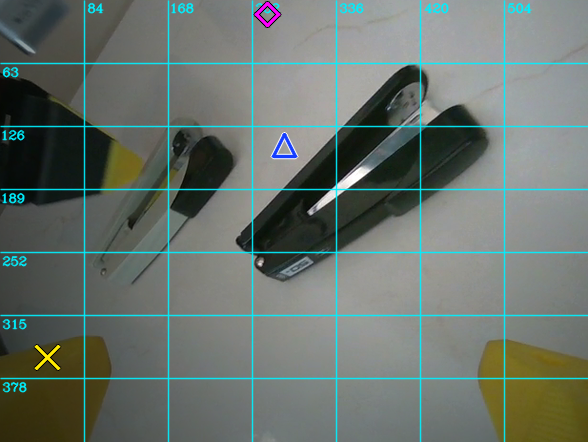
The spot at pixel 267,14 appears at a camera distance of 37 centimetres.
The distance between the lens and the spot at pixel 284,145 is 29 centimetres.
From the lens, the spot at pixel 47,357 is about 8 centimetres away.
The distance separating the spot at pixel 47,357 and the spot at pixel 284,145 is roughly 23 centimetres.
